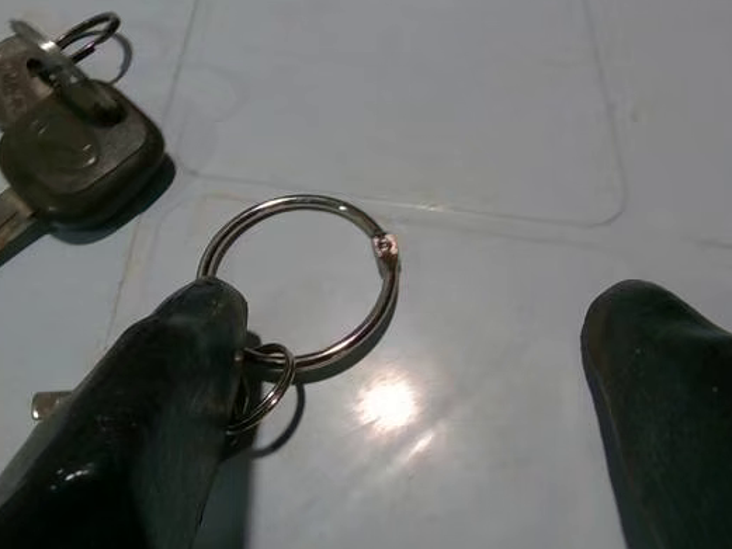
**Which is at a greater distance from the camera, the spot at pixel (326, 327) or the spot at pixel (207, 79)?
A. the spot at pixel (207, 79) B. the spot at pixel (326, 327)**
A. the spot at pixel (207, 79)

**Tell me the distance from the camera to the spot at pixel (262, 350).
A. 0.112 meters B. 0.240 meters**
A. 0.112 meters

**Depth reading at the spot at pixel (346, 326)?
A. 0.113 meters B. 0.052 meters**
A. 0.113 meters

